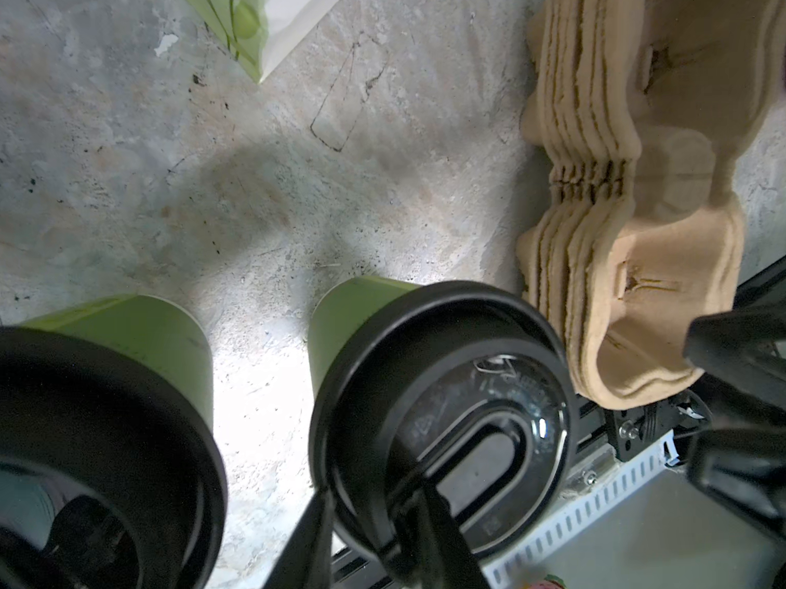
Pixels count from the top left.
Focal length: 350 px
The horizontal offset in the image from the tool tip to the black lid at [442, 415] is 2 cm to the right.
